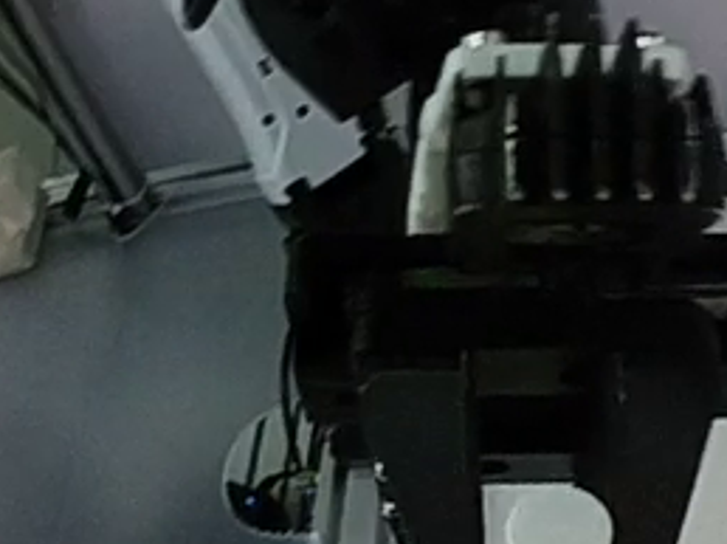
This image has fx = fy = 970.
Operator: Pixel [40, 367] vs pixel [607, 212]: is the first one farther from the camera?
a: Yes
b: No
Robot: a
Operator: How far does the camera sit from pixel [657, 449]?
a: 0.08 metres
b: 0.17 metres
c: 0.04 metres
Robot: b
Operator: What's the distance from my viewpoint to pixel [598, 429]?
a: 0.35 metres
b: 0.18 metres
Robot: b
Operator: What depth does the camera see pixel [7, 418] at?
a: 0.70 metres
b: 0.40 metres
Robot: a
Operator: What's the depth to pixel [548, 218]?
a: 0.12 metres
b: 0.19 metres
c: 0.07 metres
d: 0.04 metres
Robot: a
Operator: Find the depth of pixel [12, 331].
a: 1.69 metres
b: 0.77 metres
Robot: b
